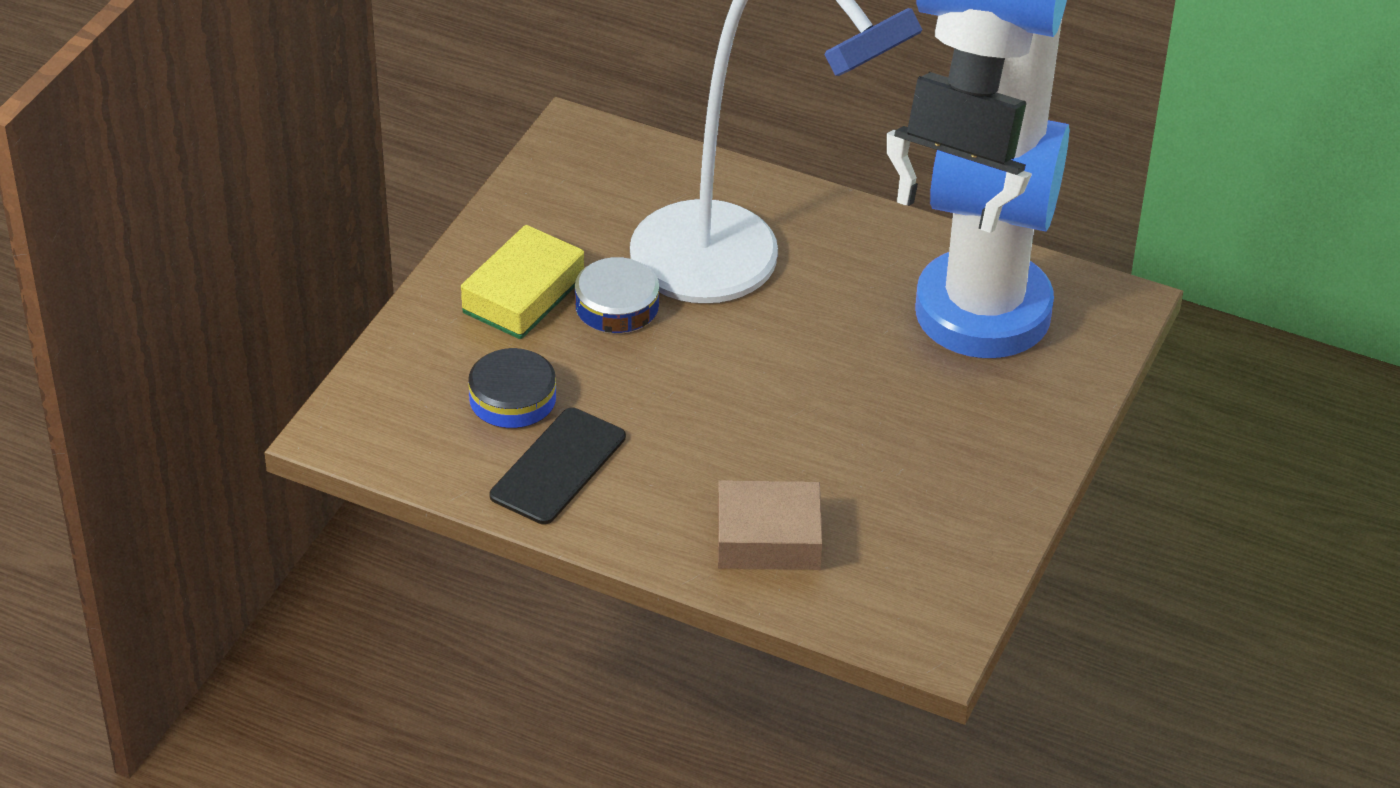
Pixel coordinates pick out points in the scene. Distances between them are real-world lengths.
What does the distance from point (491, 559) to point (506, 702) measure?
228 millimetres

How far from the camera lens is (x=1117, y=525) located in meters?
3.598

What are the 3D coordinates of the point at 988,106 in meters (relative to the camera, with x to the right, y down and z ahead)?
(0.241, -0.240, 2.420)

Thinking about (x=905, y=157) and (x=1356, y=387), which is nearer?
(x=905, y=157)

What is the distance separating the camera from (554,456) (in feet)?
9.125

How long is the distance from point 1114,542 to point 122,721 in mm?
1222

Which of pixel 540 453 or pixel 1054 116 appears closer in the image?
pixel 540 453

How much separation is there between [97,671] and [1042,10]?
1.389 meters

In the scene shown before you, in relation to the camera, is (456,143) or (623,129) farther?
(456,143)

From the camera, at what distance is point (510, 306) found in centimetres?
288.9

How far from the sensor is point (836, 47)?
2573 mm

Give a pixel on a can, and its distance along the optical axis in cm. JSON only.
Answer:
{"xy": [617, 295], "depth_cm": 290.8}

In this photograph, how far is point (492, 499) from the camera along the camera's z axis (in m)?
2.744

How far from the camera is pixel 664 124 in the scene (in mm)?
4152

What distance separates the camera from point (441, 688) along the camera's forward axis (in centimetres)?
339.0

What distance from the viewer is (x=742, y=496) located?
8.883ft

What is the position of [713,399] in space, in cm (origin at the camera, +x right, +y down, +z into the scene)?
(1.3, 0.5, 285.3)

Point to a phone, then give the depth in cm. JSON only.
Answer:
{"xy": [557, 465], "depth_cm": 277.3}

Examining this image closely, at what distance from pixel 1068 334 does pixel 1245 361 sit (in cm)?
95.2
